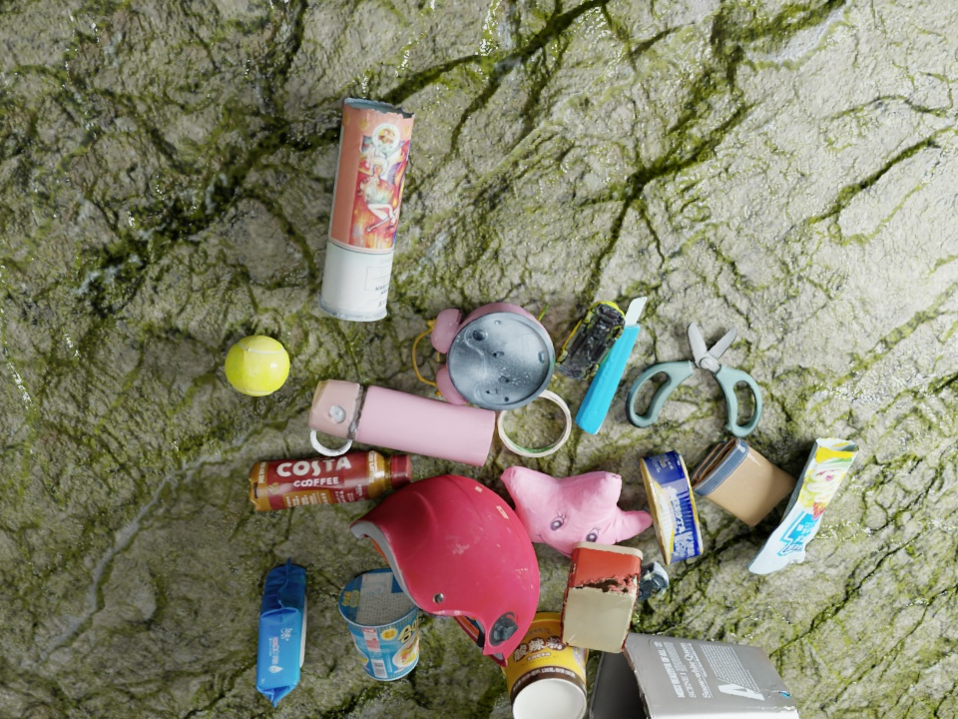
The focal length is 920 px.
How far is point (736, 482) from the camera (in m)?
1.125
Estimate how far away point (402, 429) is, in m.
0.997
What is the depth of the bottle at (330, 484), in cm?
105.0
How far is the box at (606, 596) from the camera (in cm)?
110.2
